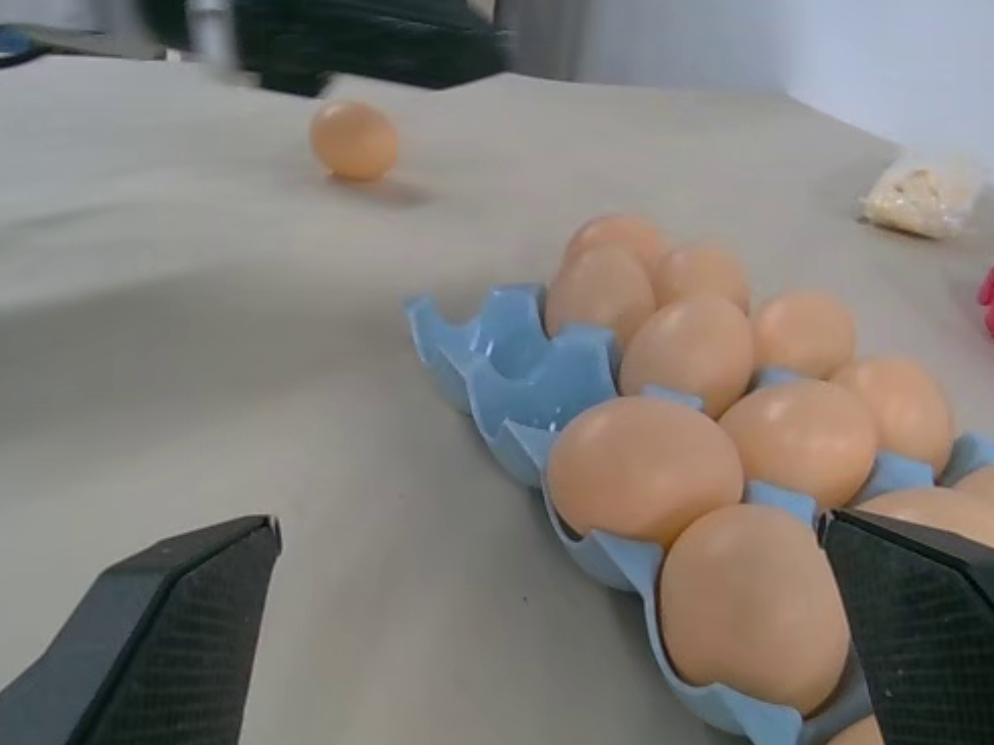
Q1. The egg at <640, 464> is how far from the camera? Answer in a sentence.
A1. The depth is 19.4 centimetres.

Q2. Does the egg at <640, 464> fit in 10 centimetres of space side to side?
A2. Yep

